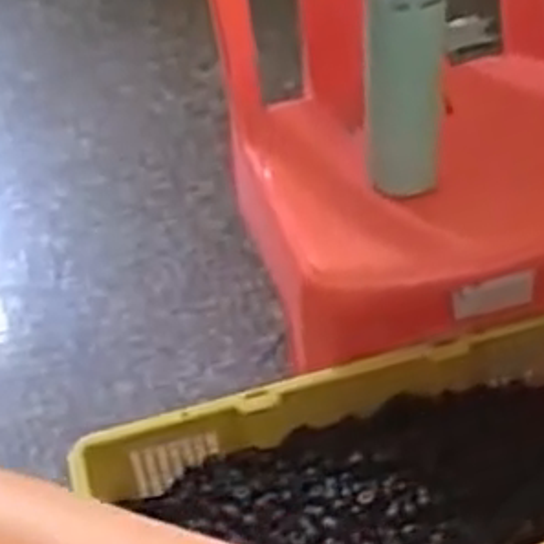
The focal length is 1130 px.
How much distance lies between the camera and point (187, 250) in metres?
1.415

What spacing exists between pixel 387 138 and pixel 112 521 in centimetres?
71.6

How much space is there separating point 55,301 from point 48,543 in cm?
108.1

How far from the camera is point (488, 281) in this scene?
0.915 m

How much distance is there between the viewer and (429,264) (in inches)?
36.43

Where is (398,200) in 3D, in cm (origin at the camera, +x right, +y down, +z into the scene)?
(11.2, -6.3, 99.3)

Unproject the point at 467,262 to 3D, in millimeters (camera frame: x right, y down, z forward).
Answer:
(161, -8, 919)

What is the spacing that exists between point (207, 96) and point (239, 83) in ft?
2.004

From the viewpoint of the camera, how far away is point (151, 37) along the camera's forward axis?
1.755 m

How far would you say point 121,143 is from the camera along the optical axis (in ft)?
5.210

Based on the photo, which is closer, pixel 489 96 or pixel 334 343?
pixel 334 343

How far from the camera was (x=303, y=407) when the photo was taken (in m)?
0.936

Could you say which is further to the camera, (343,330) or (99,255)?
(99,255)

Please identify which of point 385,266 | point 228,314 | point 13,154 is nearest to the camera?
point 385,266

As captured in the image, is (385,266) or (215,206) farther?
(215,206)

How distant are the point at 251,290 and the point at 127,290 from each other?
0.150 m

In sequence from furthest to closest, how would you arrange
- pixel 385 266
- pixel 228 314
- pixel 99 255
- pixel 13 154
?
1. pixel 13 154
2. pixel 99 255
3. pixel 228 314
4. pixel 385 266

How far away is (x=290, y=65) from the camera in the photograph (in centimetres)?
182.3

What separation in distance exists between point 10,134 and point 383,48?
86.0 cm

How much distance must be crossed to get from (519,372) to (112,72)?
94.2cm

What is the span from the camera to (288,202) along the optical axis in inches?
40.05

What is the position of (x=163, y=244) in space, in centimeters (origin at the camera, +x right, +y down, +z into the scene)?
(-13.6, -3.4, 143.4)

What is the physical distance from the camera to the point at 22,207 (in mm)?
1532
